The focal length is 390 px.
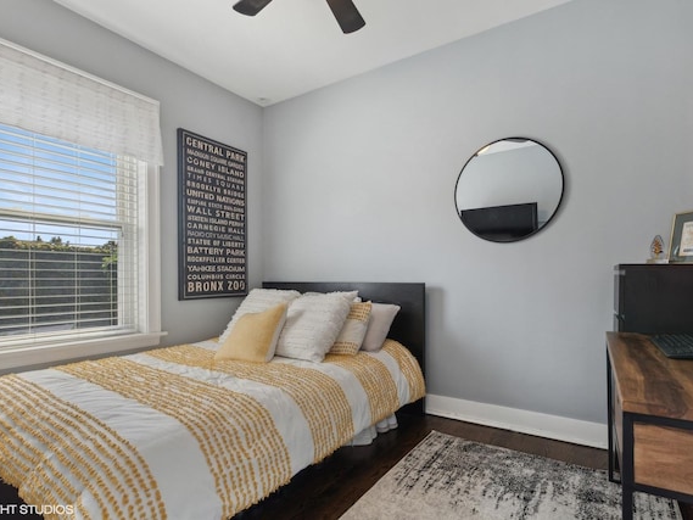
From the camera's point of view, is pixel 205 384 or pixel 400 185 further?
pixel 400 185

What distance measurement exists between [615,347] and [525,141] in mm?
1492

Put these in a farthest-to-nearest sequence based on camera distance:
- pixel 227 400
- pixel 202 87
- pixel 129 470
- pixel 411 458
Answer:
pixel 202 87, pixel 411 458, pixel 227 400, pixel 129 470

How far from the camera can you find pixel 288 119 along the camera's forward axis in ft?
12.0

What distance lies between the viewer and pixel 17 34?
2.27 metres

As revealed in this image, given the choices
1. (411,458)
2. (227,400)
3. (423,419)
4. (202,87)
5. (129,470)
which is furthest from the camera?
(202,87)

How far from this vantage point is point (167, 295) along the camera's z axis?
9.87 feet

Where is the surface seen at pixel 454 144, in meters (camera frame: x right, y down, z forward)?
(0.78, -0.83, 2.74)

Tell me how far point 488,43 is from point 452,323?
195cm

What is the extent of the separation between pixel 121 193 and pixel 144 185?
16 cm

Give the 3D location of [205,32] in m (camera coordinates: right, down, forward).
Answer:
(-0.95, -1.54, 2.66)

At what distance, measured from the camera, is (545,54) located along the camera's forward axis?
94.7 inches

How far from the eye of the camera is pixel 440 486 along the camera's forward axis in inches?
72.0

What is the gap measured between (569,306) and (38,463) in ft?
8.34

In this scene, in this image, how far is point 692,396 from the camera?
0.92 meters

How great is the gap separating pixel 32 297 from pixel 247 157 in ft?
6.54

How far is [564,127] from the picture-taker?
2334 mm

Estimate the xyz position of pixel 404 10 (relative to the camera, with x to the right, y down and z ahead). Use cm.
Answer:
(37, -156, 241)

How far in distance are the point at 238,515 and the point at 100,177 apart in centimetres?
228

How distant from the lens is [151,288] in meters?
2.88

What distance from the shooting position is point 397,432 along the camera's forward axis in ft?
8.16

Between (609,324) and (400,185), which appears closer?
(609,324)

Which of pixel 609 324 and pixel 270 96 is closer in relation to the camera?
pixel 609 324
